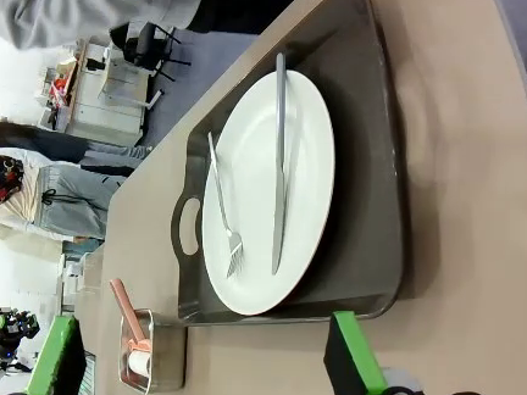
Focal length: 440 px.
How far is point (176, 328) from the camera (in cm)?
61.6
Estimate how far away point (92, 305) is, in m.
2.22
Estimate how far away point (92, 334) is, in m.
2.25
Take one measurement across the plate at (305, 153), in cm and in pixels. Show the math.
Physical size: about 26.1 cm
Edges: (258, 313), (280, 53)
Apparent size = sqrt((280 - 258)^2 + (313 - 53)^2) = 261 px
